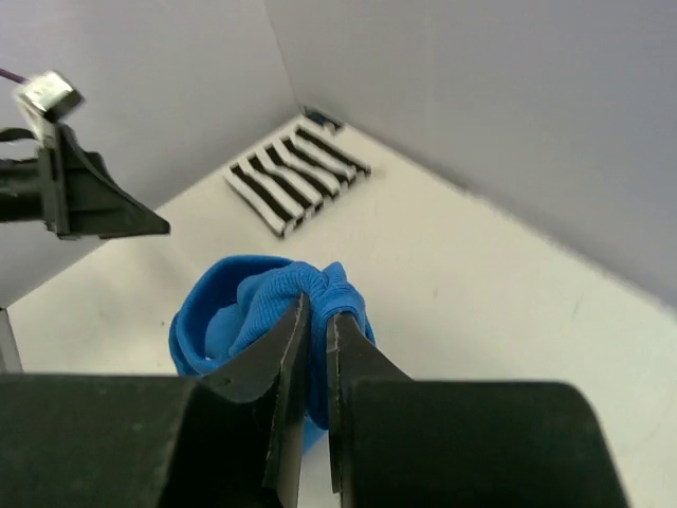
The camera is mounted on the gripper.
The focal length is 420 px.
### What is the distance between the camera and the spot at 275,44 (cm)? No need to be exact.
83

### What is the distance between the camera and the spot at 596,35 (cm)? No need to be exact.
38

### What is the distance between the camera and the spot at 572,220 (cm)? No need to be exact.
54

